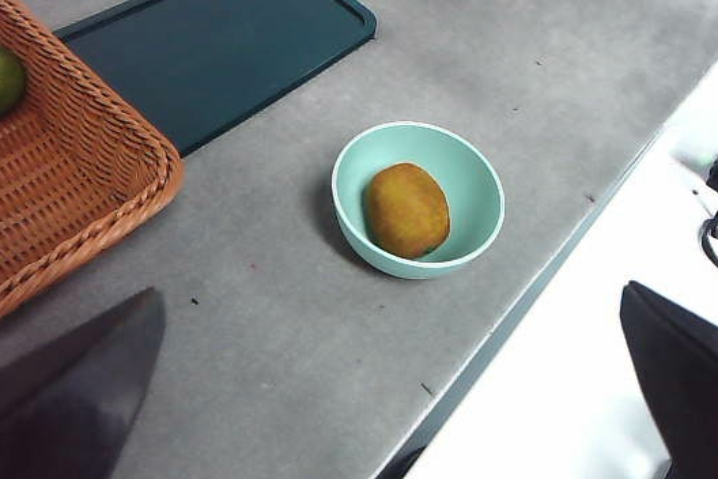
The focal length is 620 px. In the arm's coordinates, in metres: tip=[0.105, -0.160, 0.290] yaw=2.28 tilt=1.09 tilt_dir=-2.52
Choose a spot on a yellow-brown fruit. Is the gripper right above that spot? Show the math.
Yellow-brown fruit: pixel (407, 210)
Going straight down, the gripper lands: below the image
Gap right in the image ≈ 0.044 m
Gap up in the image ≈ 0.191 m
Image right, in the arm's axes = (cos(yaw), sin(yaw)) = (cos(2.28), sin(2.28)) = (-0.651, 0.759)
Image up, in the arm's axes = (-sin(yaw), cos(yaw)) = (-0.759, -0.651)
Move = gap right × image right + gap up × image up = 0.044 × (-0.651, 0.759) + 0.191 × (-0.759, -0.651) = (-0.174, -0.091) m
Goal = tip + move = (0.105, -0.160) + (-0.174, -0.091) = (-0.069, -0.251) m
Length of the move = √((-0.174)² + (-0.091)²) = 0.196 m
Lined up (within 0.02 m)? 0.196 ≥ 0.02, so no
